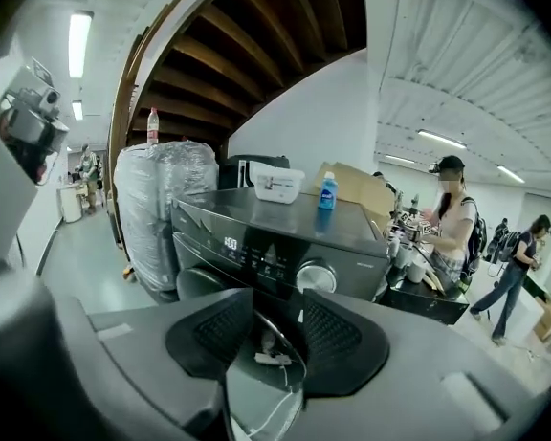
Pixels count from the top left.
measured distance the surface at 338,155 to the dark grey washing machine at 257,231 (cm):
154
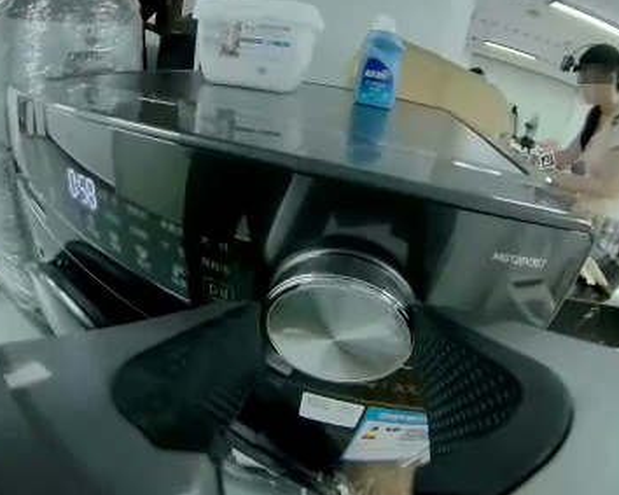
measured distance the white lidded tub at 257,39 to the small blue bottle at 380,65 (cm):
15
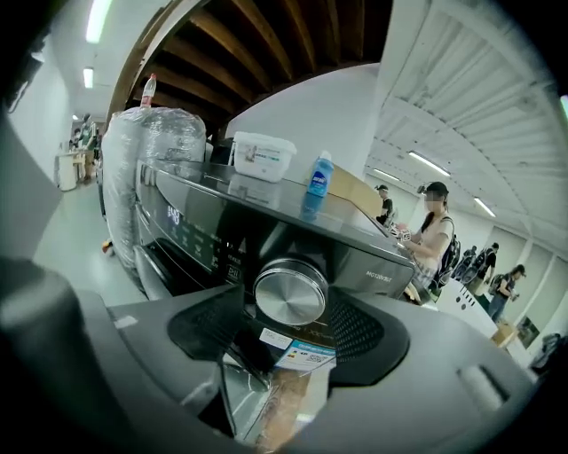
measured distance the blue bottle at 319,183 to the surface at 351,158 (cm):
133
